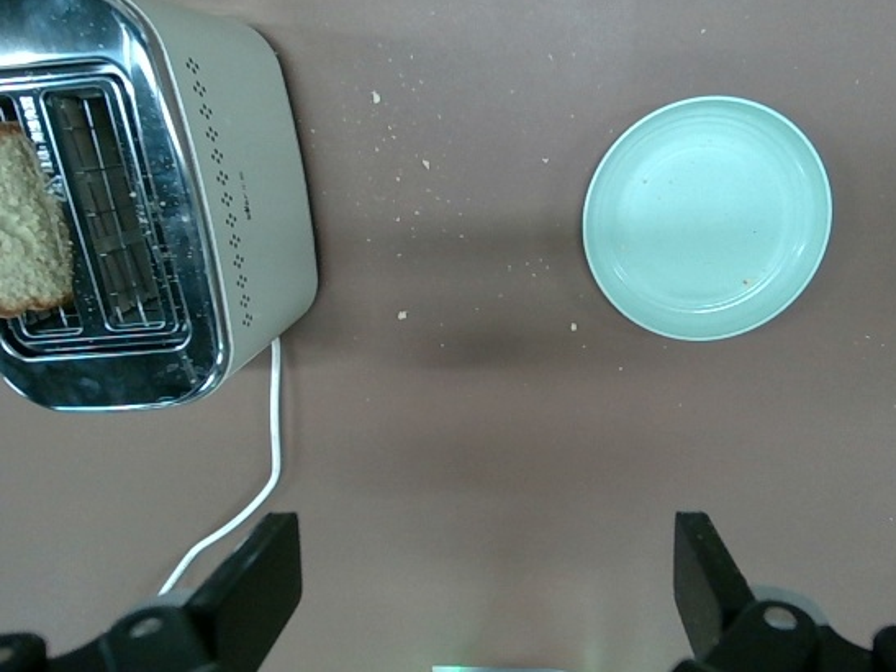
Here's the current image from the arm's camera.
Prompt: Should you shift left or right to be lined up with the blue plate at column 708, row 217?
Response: Right

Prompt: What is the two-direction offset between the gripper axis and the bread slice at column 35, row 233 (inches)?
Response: Left: 10.9 inches / up: 2.9 inches

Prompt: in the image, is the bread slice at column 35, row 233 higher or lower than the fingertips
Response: Higher

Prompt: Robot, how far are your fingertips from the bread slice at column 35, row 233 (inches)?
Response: ~14.0 inches

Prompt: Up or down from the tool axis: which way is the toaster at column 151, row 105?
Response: Up

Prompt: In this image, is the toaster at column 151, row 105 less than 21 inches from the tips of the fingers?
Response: Yep

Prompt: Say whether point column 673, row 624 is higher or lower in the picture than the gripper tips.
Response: Lower

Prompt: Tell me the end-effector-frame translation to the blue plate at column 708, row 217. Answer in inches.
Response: Right: 6.2 inches / up: 3.4 inches / forward: 14.4 inches

